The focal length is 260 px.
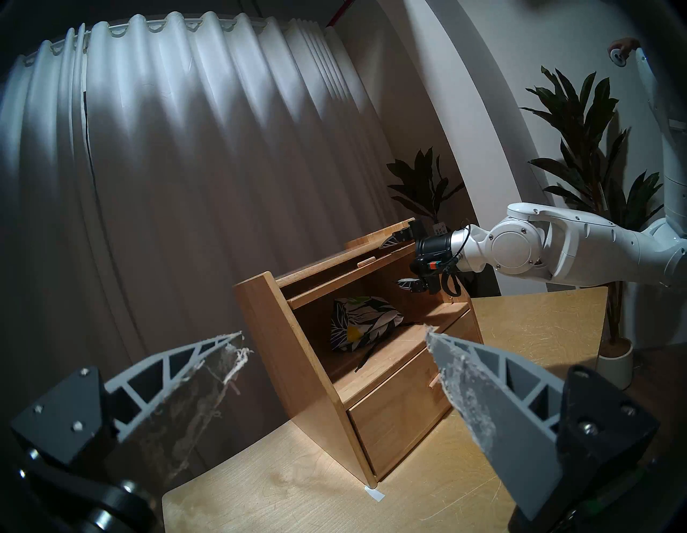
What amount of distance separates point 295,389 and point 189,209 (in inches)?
39.48

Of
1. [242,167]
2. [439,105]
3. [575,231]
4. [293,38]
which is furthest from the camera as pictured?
[293,38]

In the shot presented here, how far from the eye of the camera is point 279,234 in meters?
1.36

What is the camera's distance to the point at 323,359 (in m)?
0.57

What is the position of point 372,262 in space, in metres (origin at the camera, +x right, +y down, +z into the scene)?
(0.066, -0.006, 0.520)

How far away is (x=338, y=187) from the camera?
5.301ft

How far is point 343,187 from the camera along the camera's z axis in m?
1.64

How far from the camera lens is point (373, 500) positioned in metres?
0.36

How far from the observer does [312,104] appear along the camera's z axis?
164.9cm

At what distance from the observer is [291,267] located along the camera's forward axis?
1.36 metres

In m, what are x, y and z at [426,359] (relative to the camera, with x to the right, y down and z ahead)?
(0.162, 0.176, 0.476)

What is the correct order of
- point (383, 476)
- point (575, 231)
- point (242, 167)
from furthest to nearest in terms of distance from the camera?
point (242, 167)
point (383, 476)
point (575, 231)

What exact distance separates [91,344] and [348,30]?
9.015ft

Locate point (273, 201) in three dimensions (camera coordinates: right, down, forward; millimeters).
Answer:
(-354, -342, 1377)

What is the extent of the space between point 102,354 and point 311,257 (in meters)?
1.03

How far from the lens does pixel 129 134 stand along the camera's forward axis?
1.03 metres

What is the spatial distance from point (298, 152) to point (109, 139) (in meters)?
0.97

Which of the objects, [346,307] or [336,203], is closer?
[346,307]

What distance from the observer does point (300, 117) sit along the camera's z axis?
1593 millimetres

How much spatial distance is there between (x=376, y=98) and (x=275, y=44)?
0.86m

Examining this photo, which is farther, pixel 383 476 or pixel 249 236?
pixel 249 236

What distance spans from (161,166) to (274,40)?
1.28 metres

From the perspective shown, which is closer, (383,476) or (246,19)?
(383,476)
